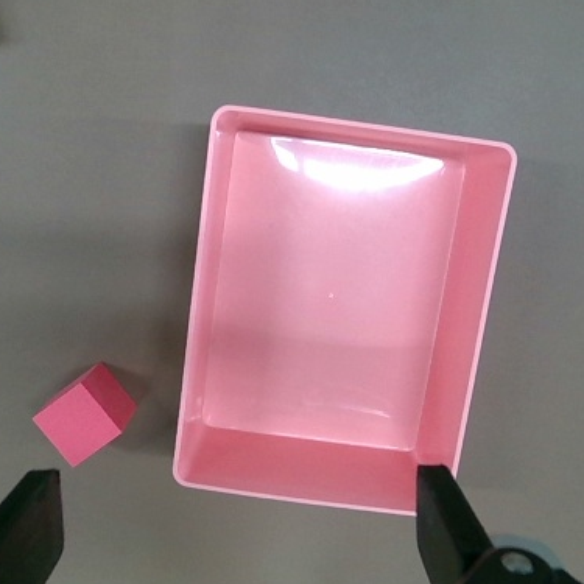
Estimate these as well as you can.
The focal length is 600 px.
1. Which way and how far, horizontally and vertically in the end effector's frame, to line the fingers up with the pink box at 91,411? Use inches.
You'd move 6.2 in to the left and 4.9 in down.
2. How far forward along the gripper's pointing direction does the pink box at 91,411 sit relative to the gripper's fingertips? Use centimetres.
Something like 37.3 cm.
